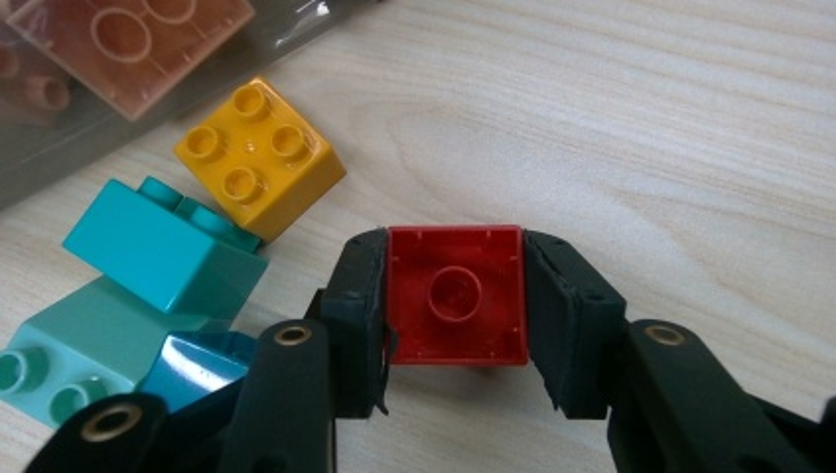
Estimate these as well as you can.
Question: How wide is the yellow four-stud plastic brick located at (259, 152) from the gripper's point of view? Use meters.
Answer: Somewhere near 0.031 meters.

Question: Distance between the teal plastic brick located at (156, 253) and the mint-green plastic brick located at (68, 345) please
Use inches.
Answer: Best guess: 1.1 inches.

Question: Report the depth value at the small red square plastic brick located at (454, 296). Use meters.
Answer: It's roughly 0.093 meters from the lens.

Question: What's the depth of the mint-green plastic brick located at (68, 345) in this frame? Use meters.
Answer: About 0.095 meters.

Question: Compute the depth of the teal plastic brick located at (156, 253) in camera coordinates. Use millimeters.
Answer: Looks like 96 millimeters.

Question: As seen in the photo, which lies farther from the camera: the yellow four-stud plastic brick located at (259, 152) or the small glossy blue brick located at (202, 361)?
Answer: That would be the yellow four-stud plastic brick.

